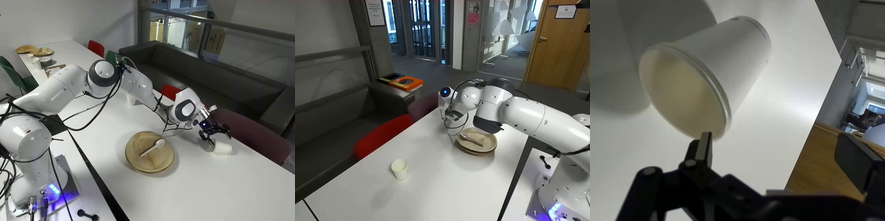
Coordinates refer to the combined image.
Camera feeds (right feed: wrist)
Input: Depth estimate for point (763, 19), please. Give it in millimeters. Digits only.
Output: 276
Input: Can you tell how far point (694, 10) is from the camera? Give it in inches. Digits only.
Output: 7.5
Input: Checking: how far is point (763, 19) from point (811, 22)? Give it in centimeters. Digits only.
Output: 14.5
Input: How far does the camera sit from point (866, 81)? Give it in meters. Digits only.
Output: 4.971
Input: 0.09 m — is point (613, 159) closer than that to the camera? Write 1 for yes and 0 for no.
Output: 0
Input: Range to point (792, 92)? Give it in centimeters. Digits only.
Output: 43.5
